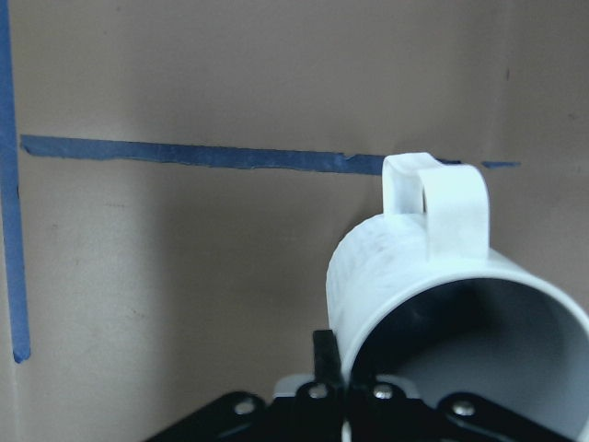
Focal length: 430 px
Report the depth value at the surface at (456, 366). Approx. 190 mm.
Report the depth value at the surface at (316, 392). Approx. 114 mm.
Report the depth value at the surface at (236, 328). Approx. 225 mm.
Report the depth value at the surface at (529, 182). Approx. 211 mm.
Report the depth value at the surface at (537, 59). Approx. 201 mm.
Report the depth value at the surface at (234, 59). Approx. 201 mm.
